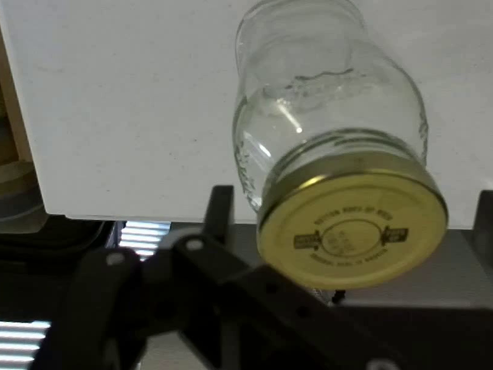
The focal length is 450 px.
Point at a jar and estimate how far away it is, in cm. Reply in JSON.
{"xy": [341, 194], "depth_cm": 14.2}
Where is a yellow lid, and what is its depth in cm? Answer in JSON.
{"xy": [352, 216], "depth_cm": 14.8}
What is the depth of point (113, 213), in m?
0.367
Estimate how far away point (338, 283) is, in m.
0.172
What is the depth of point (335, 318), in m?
0.082
